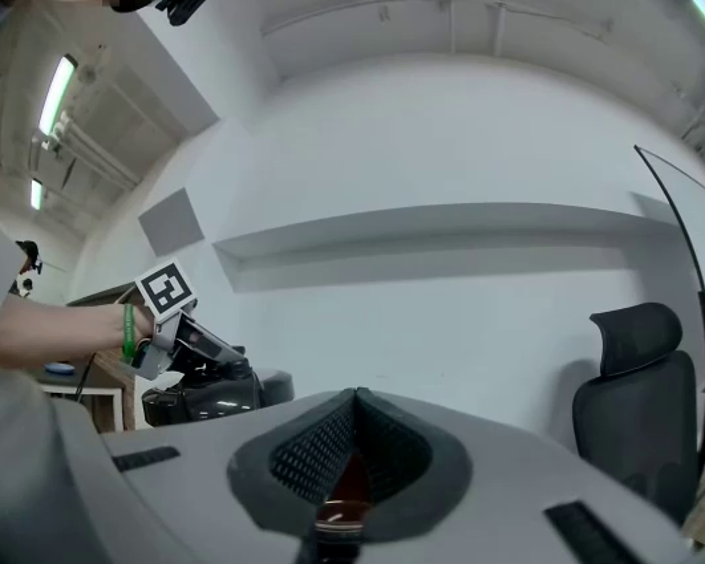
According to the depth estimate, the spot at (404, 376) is 0.512 metres from the camera.
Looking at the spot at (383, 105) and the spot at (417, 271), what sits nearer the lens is the spot at (417, 271).
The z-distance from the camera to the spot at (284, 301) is 0.680 metres.
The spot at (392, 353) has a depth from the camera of 0.541 metres.
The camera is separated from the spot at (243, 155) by 0.805 metres.
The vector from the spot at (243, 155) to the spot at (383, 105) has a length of 0.672 metres.
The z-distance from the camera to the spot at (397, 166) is 0.551 metres.
